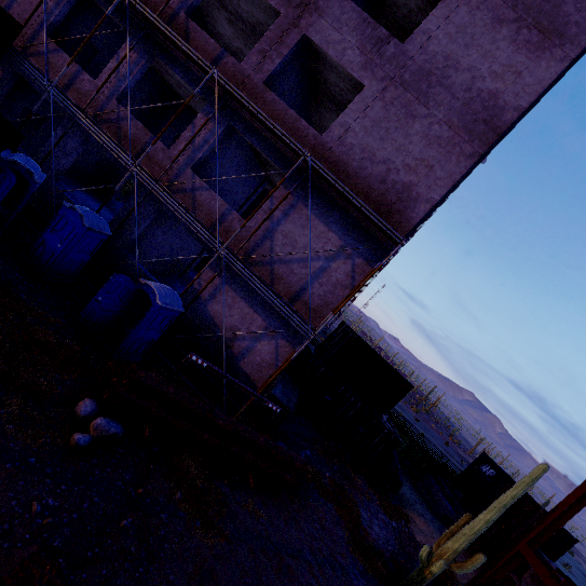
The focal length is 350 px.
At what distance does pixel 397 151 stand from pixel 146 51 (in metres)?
10.0

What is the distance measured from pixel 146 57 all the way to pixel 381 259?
11491 millimetres

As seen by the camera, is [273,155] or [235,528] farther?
[273,155]

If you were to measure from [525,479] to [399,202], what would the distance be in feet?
32.0

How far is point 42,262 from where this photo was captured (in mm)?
10331

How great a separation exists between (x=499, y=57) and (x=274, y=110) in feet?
25.0

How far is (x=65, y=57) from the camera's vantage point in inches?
525

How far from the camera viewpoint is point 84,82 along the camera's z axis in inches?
523

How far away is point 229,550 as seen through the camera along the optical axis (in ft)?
23.9

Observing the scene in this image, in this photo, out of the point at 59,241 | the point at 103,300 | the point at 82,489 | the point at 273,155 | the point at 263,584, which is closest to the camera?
the point at 82,489

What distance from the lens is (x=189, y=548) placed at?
6.58 metres

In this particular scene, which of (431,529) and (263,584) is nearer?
(263,584)

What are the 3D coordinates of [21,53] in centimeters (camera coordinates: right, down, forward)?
(-1045, -919, 1326)

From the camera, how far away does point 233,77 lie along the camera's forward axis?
12795mm

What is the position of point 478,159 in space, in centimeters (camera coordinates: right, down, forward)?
(630, -454, 1222)

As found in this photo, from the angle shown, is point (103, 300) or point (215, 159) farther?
point (215, 159)

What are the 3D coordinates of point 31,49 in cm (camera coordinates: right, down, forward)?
(-1017, -948, 1346)

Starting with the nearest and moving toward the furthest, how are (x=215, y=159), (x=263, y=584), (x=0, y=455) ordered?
(x=0, y=455), (x=263, y=584), (x=215, y=159)

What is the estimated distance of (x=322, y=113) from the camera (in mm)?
18170

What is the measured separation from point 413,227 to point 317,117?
33.0ft

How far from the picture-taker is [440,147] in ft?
40.0

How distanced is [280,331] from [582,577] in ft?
377

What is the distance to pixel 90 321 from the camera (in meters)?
9.65
